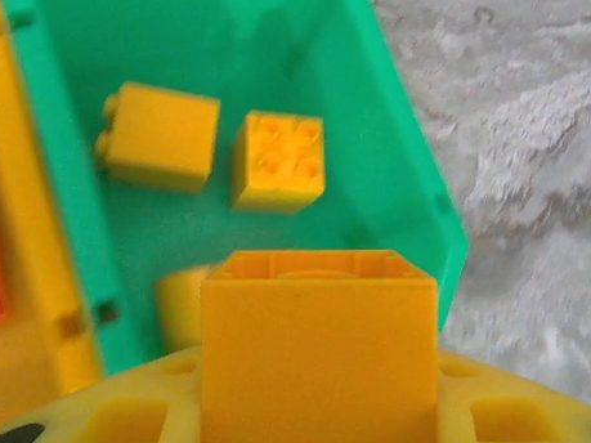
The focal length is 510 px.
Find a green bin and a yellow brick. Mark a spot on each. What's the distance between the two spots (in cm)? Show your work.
Green bin: pixel (397, 141), depth: about 18.0 cm
Yellow brick: pixel (317, 359), depth: about 5.8 cm
Difference across the image: about 4.7 cm
Depth difference = 18.0 - 5.8 = 12.2 cm
Total distance = sqrt(difference across the image^2 + depth difference^2) = sqrt(4.7^2 + 12.2^2) = 13.1 cm
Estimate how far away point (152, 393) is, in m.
0.071
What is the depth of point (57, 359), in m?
0.129
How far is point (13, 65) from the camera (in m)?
0.145
